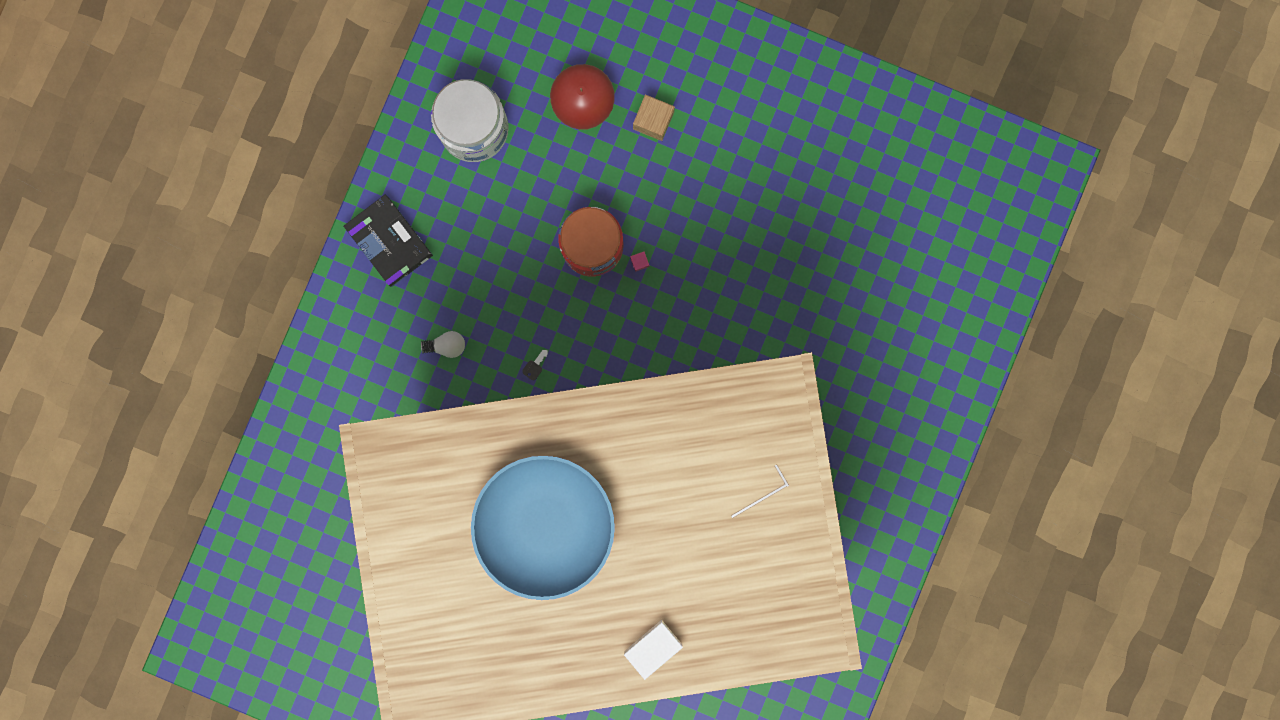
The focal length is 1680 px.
depth of the bulb at <445, 345>: 2.07 meters
Euclidean distance the bulb at <445, 345> to the jar at <470, 120>: 0.28 meters
spatial distance the cube at <653, 117> to the point at <390, 264>: 0.37 meters
sensor-to-point at <487, 418> distance: 1.53 meters
